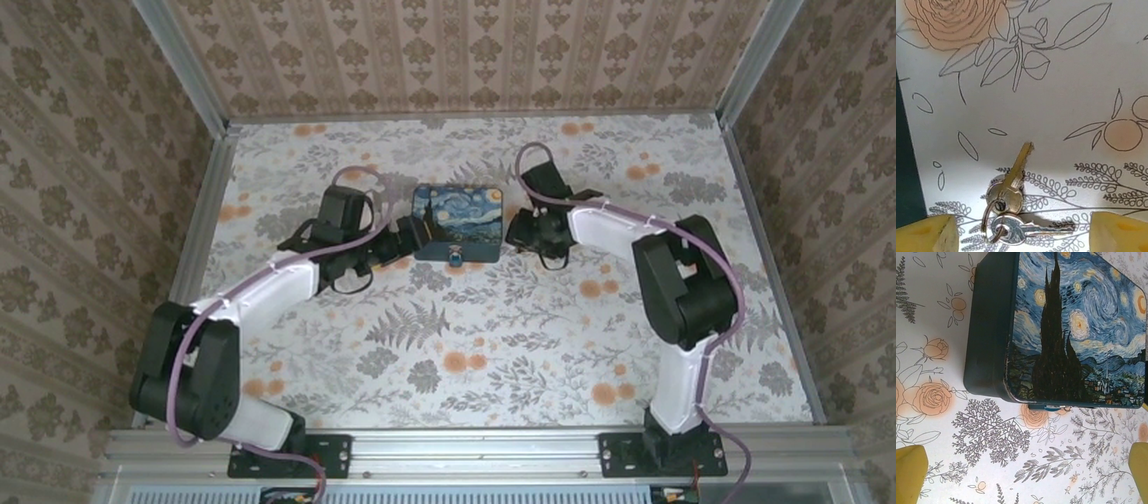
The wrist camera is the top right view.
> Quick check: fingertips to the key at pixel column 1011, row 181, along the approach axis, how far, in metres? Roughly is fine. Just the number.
0.02
